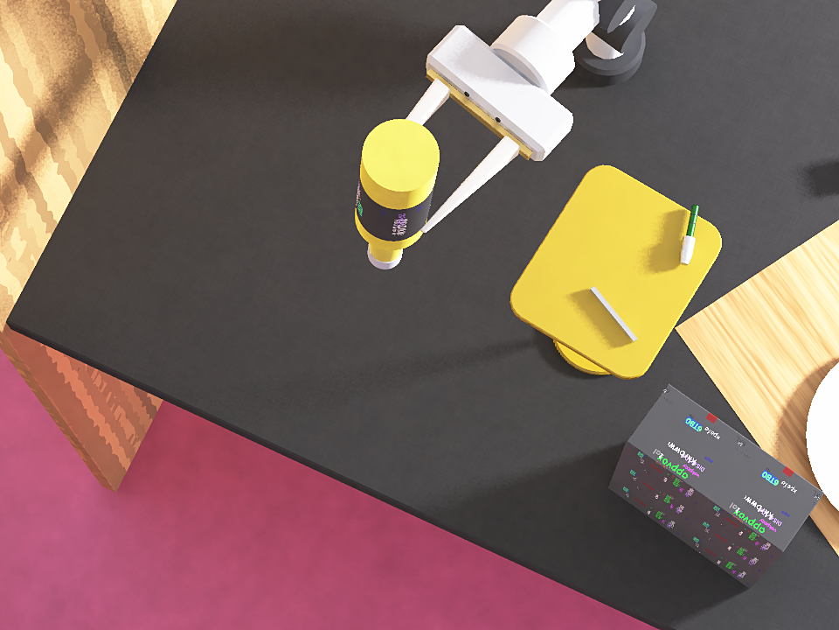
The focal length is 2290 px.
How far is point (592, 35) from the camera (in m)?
2.15
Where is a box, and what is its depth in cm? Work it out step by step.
Position in the image: (712, 486)
Edge pixels: (633, 433), (789, 542)
Apparent span = √((789 - 633)² + (542 - 433)²) = 190 px
True span ≈ 15.6 cm
Distance from the camera = focal length · true span / apparent span = 2290 · 15.6 / 190 = 188.0 cm
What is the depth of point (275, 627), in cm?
288.3
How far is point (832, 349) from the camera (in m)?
2.14
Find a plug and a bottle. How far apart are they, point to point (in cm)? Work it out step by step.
Plug: at (689, 238), depth ≈ 195.6 cm
Bottle: at (395, 188), depth ≈ 176.0 cm
Offset in the image plane ≈ 25.1 cm
Depth offset = 195.6 - 176.0 = 19.6 cm
Straight-line distance = √(offset in the image plane² + depth offset²) = √(25.1² + 19.6²) = 31.8 cm
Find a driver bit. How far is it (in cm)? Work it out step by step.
Position in the image: (613, 314)
Edge pixels: (591, 288), (634, 340)
Apparent span = √((634 - 591)² + (340 - 288)²) = 67 px
True span ≈ 5.8 cm
Distance from the camera = focal length · true span / apparent span = 2290 · 5.8 / 67 = 198.2 cm
